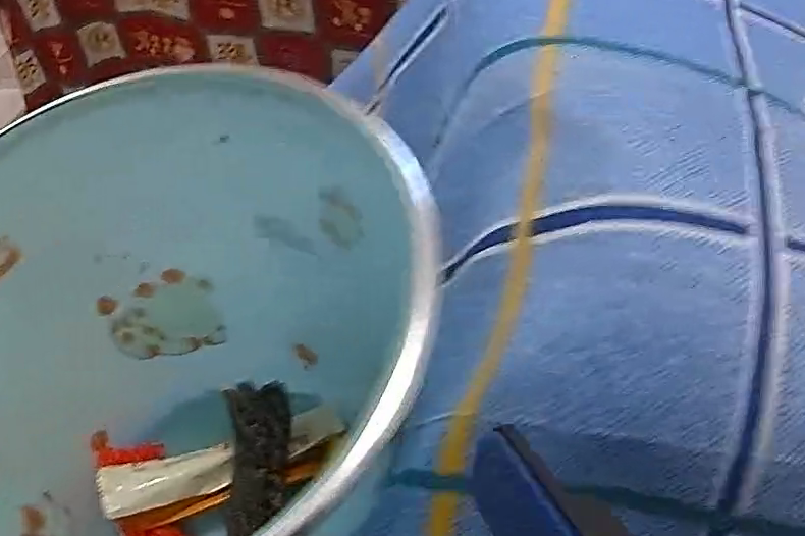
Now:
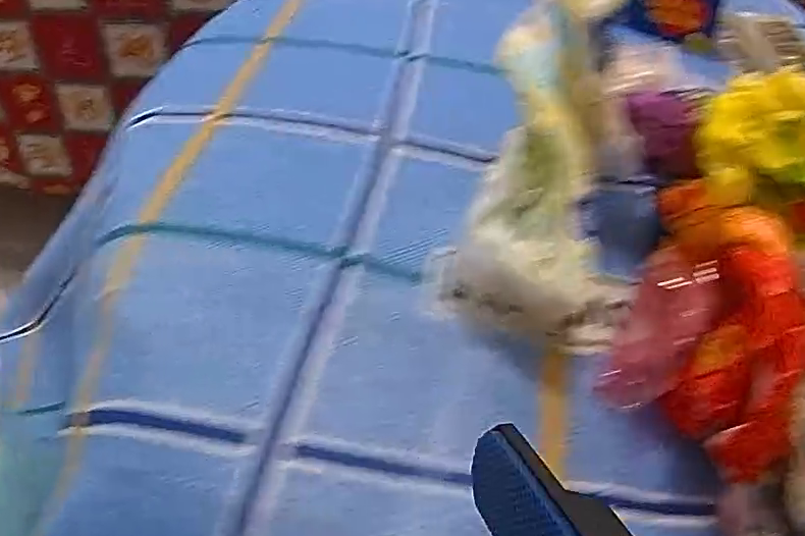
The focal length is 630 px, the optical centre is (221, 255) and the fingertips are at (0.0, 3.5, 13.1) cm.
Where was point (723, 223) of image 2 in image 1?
out of view
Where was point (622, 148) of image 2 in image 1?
out of view
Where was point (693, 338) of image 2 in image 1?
out of view
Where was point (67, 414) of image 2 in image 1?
[487, 233]
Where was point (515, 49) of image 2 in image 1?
out of view
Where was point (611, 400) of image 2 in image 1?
out of view
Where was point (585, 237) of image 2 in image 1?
out of view
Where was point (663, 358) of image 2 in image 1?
out of view
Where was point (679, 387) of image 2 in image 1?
out of view
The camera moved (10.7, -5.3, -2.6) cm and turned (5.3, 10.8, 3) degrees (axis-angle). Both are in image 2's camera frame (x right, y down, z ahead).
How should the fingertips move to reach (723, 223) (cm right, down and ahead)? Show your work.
Match in image 1: out of view, so can't triangulate
Depth by eye ≈ 14.2 cm
Right of the camera ≈ 14.9 cm
Down from the camera ≈ -1.0 cm
Offset = (right, down, depth) - fingertips = (14.9, -1.0, 14.2) - (0.0, 3.5, 13.1) = (14.9, -4.5, 1.1) cm
If I closed now, would that point be between the fingertips? no
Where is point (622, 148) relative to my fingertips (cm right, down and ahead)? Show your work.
Match in image 1: out of view, so can't triangulate
Depth by eye ≈ 20.4 cm
Right of the camera ≈ 15.4 cm
Down from the camera ≈ -4.1 cm
Offset = (right, down, depth) - fingertips = (15.4, -4.1, 20.4) - (0.0, 3.5, 13.1) = (15.4, -7.6, 7.3) cm
If I closed now, would that point be between the fingertips? no
